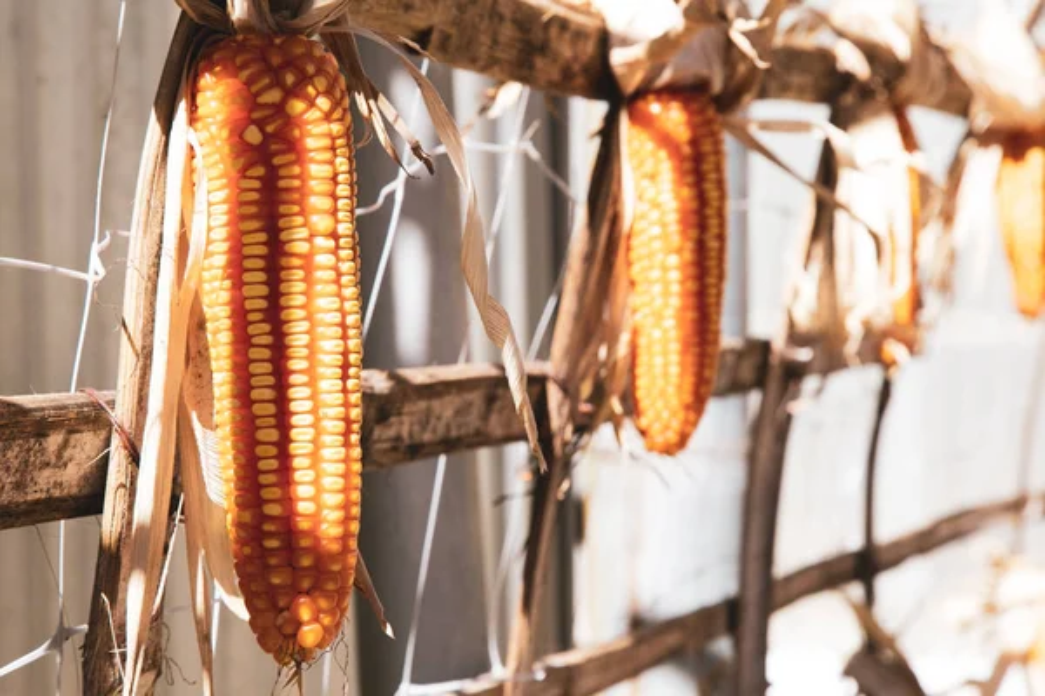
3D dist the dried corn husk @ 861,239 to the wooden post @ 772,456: 16.7 cm
